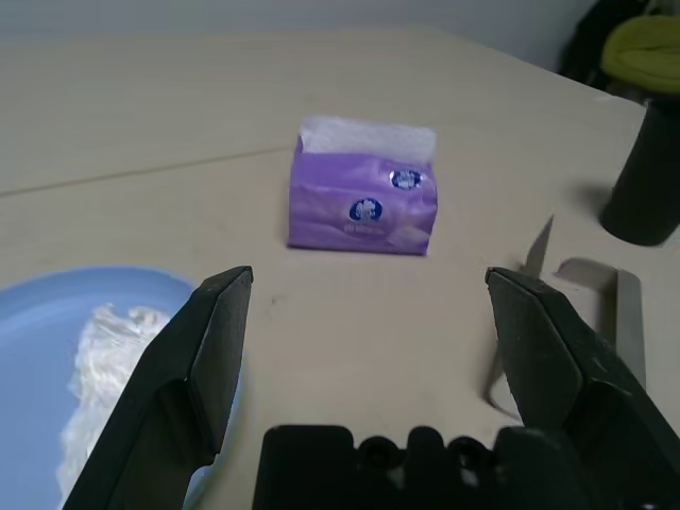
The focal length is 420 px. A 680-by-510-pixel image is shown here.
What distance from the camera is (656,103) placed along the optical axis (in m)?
0.343

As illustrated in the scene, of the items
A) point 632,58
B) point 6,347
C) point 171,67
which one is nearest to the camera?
point 6,347

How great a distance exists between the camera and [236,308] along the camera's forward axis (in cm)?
11.2

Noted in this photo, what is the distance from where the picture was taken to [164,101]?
22.71 inches

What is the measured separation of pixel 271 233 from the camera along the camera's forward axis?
366 millimetres

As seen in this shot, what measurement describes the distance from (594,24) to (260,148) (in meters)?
2.085

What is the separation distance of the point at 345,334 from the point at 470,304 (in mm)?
101

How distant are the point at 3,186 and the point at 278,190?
259 millimetres

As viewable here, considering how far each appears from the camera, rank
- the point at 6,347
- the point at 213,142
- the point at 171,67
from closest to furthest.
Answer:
the point at 6,347, the point at 213,142, the point at 171,67

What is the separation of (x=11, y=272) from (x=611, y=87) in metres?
1.888

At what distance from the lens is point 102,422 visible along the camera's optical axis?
189mm

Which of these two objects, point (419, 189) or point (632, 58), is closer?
point (419, 189)

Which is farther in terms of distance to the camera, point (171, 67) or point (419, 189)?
point (171, 67)

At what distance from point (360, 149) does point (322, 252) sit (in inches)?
3.55

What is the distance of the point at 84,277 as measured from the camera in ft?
0.879

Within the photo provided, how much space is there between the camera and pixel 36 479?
0.193 meters

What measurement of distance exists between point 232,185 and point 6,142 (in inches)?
10.49

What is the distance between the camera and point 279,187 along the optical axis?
42.6 cm

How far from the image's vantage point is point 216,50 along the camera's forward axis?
2.578 ft

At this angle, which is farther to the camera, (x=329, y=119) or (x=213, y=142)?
(x=213, y=142)

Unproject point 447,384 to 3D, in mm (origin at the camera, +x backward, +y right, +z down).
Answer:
(-261, 67, 81)

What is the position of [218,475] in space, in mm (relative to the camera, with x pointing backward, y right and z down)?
(-210, -62, 112)

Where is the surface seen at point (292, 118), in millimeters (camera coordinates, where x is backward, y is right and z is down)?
(-564, -64, -186)
